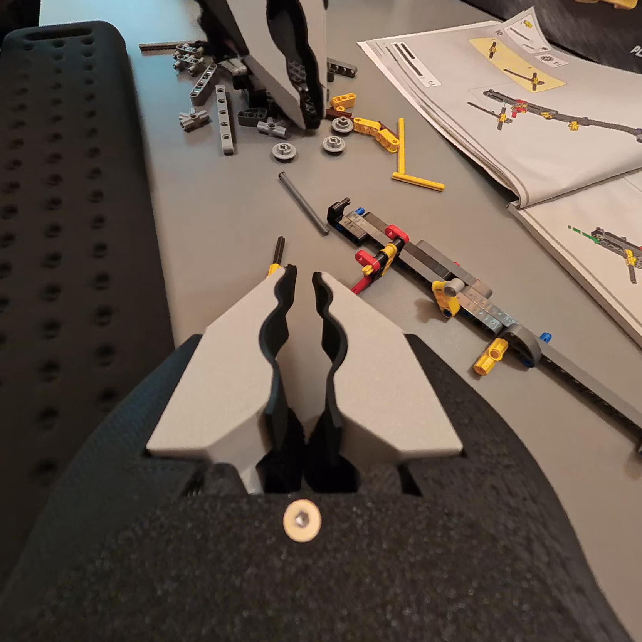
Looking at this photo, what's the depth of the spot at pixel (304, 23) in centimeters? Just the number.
20.6

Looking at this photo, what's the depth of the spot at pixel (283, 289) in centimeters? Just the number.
11.9

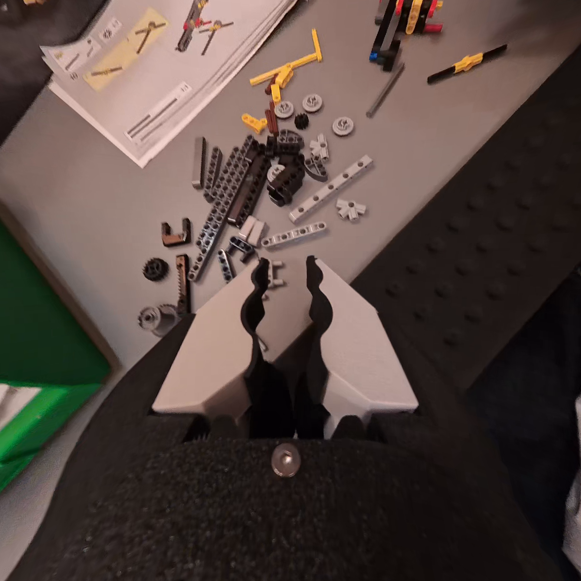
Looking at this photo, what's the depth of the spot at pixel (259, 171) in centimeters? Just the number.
21.9

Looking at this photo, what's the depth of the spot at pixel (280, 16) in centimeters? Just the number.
25.6

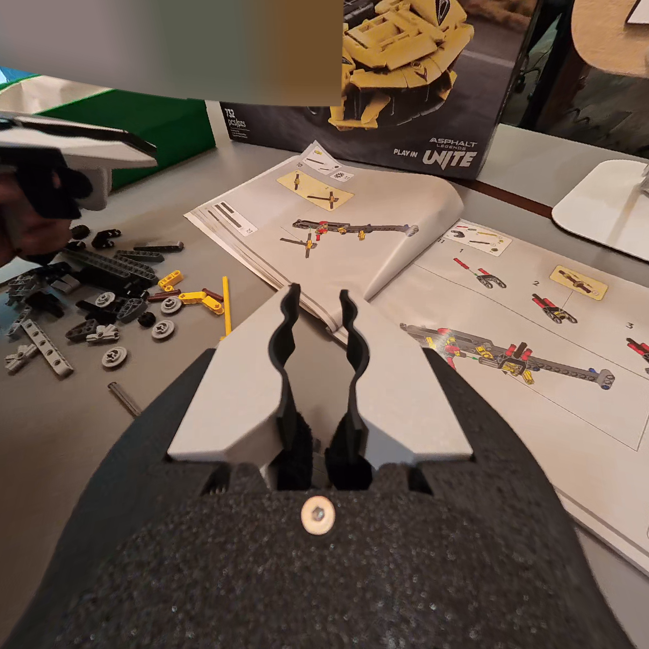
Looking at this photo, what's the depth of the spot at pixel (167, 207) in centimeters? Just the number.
36.0

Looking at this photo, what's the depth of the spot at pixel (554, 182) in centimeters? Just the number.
31.8

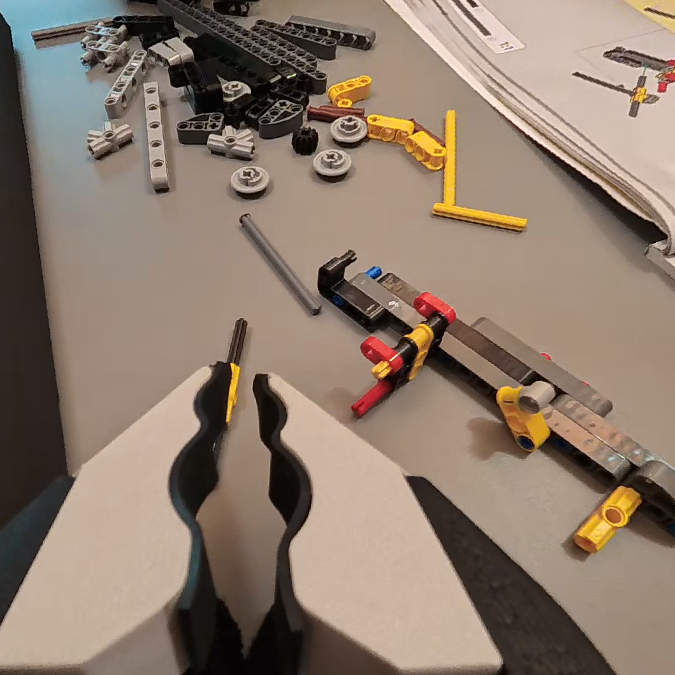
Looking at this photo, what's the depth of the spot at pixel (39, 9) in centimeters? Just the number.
37.0

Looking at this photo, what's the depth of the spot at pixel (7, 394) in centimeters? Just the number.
16.0

